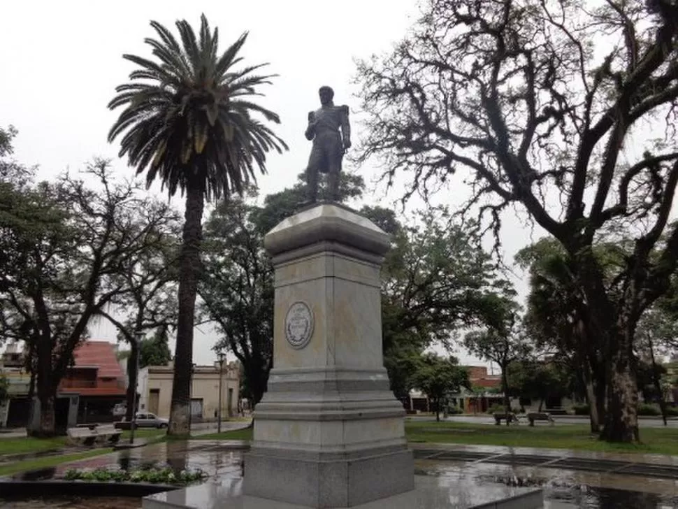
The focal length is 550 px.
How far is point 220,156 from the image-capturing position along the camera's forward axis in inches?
950

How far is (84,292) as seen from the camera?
83.3 feet

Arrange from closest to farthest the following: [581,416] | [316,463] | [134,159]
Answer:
[316,463] → [134,159] → [581,416]

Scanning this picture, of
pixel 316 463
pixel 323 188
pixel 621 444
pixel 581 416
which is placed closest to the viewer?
pixel 316 463

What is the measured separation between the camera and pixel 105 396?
4822 centimetres

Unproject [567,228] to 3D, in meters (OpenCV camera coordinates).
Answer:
(7.71, -0.89, 18.44)

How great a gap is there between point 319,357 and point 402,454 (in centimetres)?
170

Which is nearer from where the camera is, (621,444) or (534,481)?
(534,481)

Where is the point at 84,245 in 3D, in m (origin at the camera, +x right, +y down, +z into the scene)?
(-11.37, -0.39, 24.42)

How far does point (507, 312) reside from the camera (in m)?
27.5

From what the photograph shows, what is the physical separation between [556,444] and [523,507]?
1107 centimetres

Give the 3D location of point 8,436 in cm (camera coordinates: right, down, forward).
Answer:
(-1922, 1059, 3175)

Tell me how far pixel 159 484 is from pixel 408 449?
4207 millimetres

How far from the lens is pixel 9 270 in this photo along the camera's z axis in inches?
834

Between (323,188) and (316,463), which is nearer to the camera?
(316,463)

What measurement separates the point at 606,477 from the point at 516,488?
13.2ft

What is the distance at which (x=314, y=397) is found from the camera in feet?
22.5

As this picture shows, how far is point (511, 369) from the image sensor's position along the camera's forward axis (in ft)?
172

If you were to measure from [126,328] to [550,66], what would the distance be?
26099mm

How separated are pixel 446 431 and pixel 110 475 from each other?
58.2 feet

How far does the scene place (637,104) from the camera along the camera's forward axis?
17.1 metres

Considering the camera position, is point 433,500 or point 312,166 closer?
point 433,500

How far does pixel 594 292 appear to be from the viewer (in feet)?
58.1
